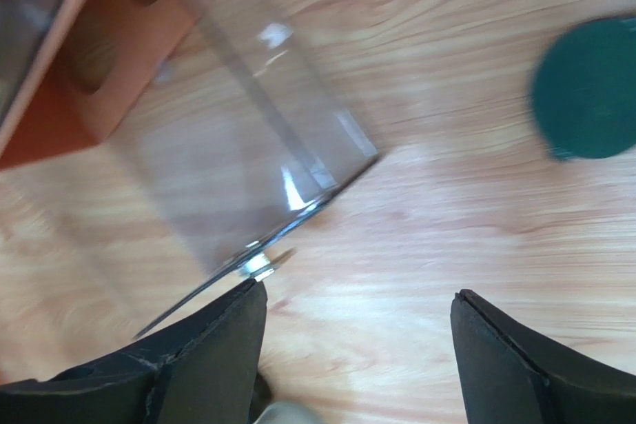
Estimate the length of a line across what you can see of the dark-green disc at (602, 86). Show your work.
True span ~ 5.1 cm
Endpoints: (574, 28), (631, 146)
Span in the image = sqrt((631 - 574)**2 + (146 - 28)**2) = 131 px
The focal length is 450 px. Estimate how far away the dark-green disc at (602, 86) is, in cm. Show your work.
Distance = focal length * true span / span in the image = 450 * 5.1 / 131 = 17.5 cm
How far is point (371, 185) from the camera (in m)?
0.232
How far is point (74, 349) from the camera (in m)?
0.424
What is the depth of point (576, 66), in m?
0.173
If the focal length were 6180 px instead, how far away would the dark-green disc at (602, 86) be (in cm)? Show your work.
Distance = focal length * true span / span in the image = 6180 * 5.1 / 131 = 240.6 cm
